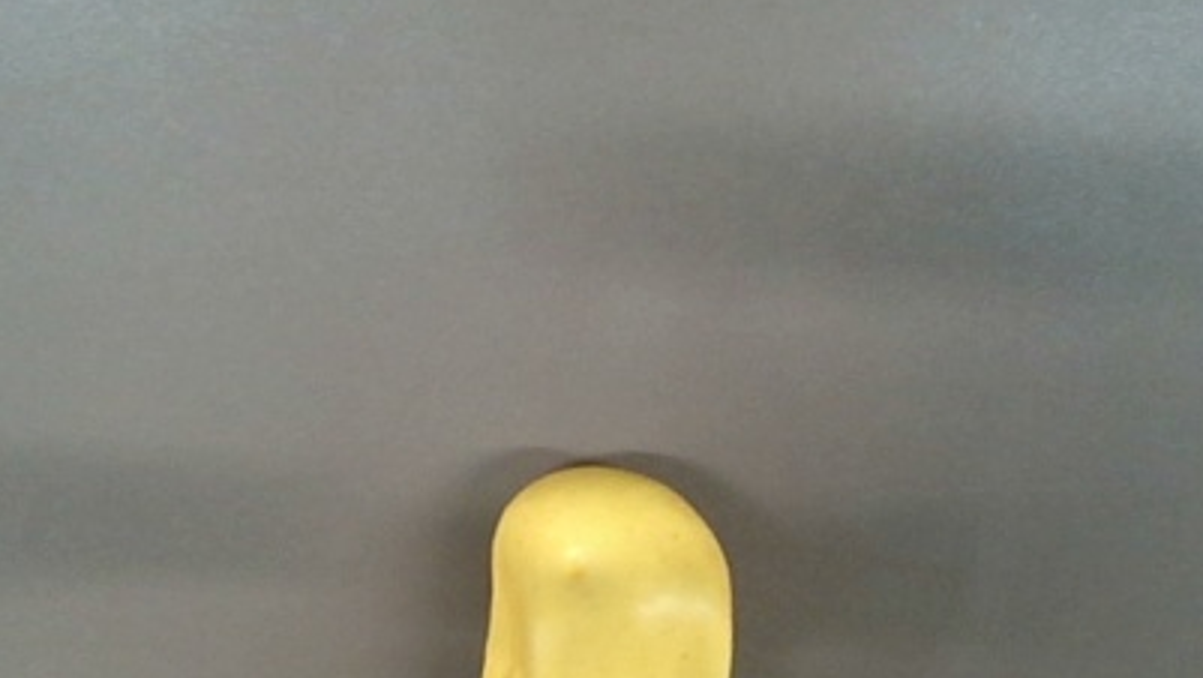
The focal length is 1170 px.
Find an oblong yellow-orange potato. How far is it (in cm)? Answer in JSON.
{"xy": [607, 640], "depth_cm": 25.1}
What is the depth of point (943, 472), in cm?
28.9
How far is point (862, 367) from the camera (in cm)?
28.1
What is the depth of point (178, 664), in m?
0.305
